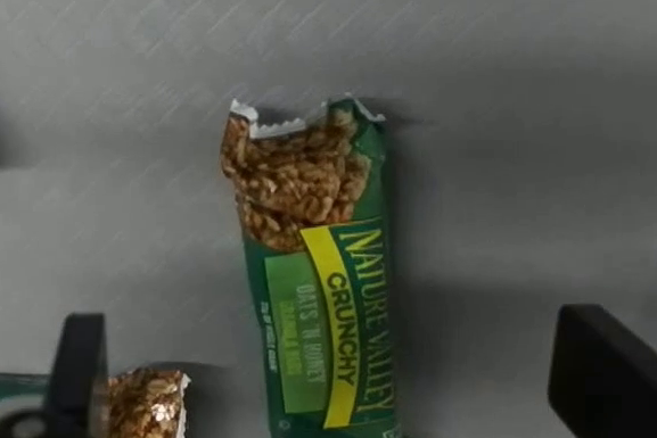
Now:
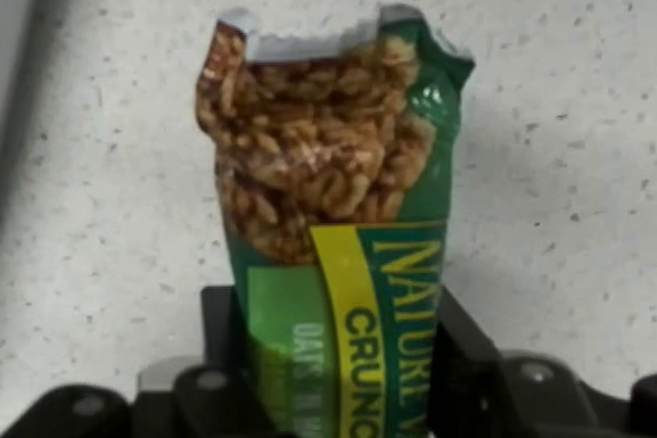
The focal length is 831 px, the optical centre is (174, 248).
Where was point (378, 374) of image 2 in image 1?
moved
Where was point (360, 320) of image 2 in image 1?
moved
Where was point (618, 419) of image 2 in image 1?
on the gripper
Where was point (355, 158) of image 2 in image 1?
moved
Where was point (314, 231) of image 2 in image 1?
moved
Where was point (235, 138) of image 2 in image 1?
moved
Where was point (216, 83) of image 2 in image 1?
moved
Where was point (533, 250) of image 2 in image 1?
out of view
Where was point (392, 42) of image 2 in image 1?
moved
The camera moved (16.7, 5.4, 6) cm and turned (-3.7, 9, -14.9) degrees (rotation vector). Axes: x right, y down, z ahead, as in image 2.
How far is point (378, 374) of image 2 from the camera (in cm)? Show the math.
Same point in image 1: it moved, so can't triangulate
Depth ≈ 14.2 cm
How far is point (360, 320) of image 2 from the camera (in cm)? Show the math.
Same point in image 1: it moved, so can't triangulate
Depth ≈ 14.1 cm
